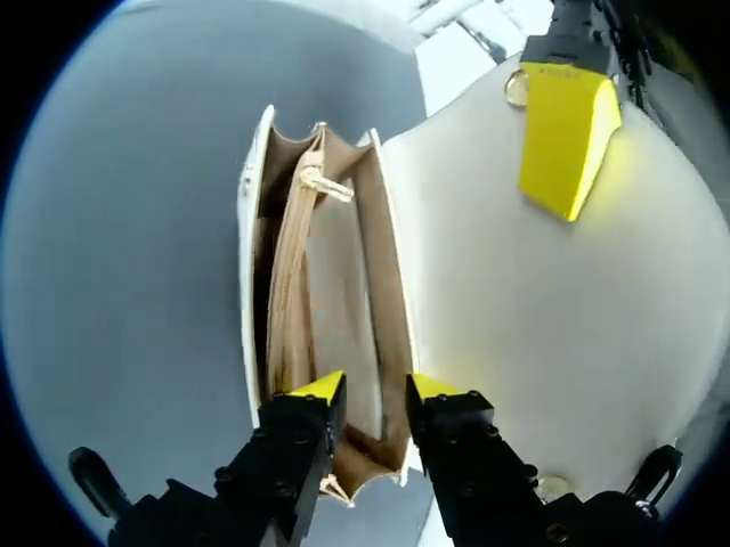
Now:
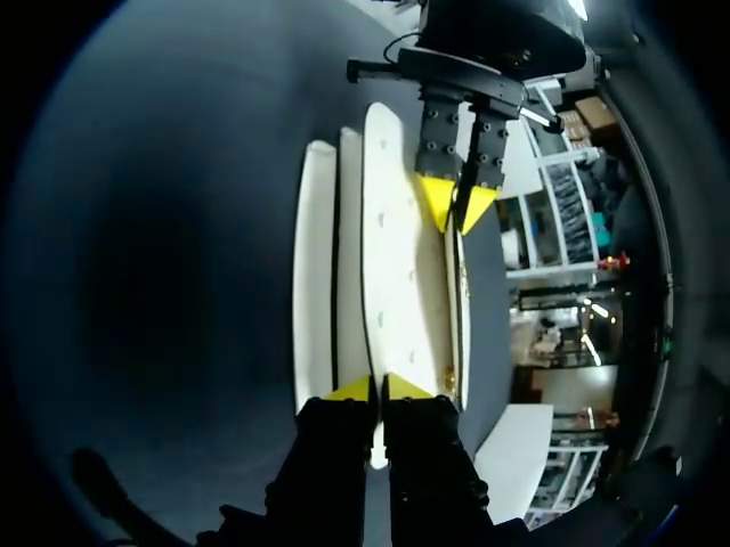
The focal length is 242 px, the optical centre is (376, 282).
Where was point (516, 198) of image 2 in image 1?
hidden
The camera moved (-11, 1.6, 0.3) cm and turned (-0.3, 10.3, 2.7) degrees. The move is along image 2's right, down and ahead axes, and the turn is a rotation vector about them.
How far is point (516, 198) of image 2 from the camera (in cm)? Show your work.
In image 1: hidden, so can't triangulate
Estimated depth ≈ 232.4 cm
